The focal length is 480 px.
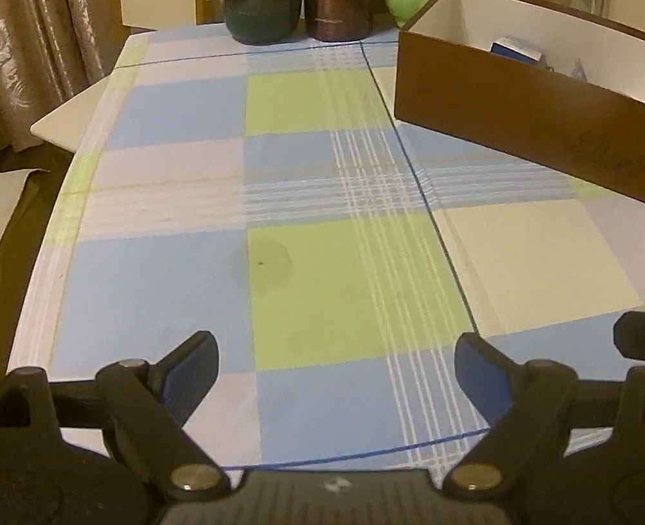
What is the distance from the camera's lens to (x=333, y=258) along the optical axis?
0.42 meters

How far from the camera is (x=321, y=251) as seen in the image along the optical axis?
16.72 inches

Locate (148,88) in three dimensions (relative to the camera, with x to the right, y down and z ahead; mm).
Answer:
(-245, -237, 607)

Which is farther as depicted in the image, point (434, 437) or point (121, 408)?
point (434, 437)

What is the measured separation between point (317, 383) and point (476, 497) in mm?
291

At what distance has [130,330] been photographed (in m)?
0.37

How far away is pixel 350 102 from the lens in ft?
1.90

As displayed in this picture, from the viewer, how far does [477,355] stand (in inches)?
4.73

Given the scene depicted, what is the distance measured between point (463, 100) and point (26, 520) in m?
0.52

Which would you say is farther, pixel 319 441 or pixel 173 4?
pixel 173 4

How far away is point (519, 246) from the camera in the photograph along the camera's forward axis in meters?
0.42

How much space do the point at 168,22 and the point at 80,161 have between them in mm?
839

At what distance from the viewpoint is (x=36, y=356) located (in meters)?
0.35

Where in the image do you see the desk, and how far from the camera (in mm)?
[351, 215], 454 mm

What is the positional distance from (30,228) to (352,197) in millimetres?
788

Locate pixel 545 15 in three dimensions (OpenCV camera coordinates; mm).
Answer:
(318, -347, 565)

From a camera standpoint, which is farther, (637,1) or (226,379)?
(637,1)

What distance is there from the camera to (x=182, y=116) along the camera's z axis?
22.14 inches
